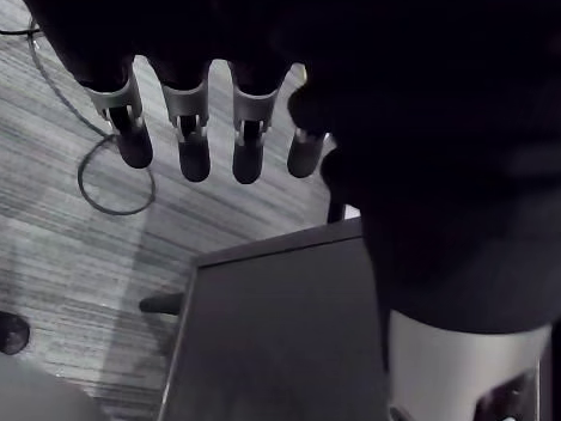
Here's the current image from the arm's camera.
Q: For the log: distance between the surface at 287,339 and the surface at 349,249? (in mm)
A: 88 millimetres.
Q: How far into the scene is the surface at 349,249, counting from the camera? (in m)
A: 0.260 metres.
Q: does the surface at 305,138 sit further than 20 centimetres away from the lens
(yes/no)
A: No.
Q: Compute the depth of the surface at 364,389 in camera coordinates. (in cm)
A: 21.4 centimetres.
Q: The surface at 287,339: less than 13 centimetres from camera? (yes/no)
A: No.
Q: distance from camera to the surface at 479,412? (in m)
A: 0.067 metres.
